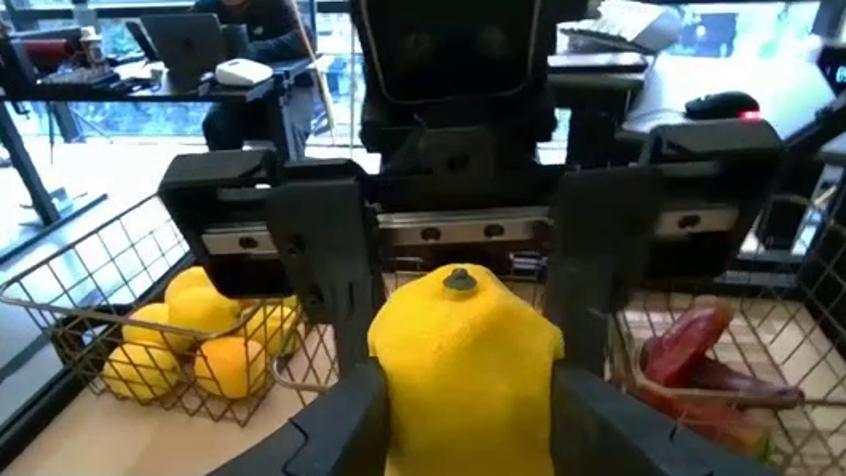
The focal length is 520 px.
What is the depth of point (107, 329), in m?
0.520
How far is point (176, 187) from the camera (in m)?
0.146
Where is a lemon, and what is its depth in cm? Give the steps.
Pixel: (463, 344)
Edge pixels: (390, 398), (549, 398)
Apparent size = 549 − 390 = 159 px
Physical size ≈ 3.0 cm
Distance from the camera = focal length × physical size / apparent size = 520 × 3.0 / 159 = 9.8 cm
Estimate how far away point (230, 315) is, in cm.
47.2
